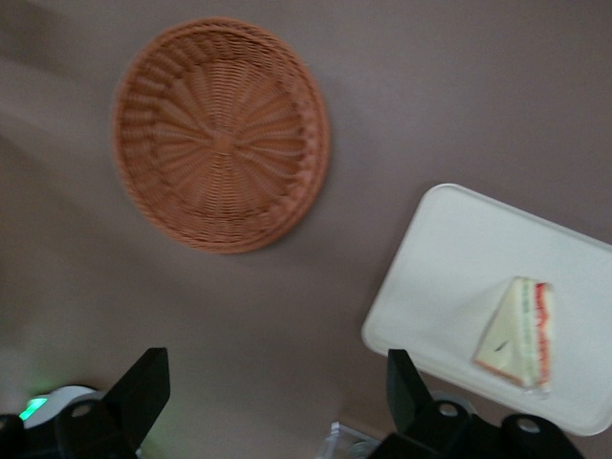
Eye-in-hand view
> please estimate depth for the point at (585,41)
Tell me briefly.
44.6 cm from the camera.
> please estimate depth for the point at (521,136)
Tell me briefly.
47.6 cm from the camera.
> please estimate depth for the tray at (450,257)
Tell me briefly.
51.6 cm from the camera.
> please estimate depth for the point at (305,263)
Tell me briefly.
54.9 cm from the camera.
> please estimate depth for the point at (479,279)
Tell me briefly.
51.7 cm from the camera.
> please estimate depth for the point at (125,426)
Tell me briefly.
11.4 cm from the camera.
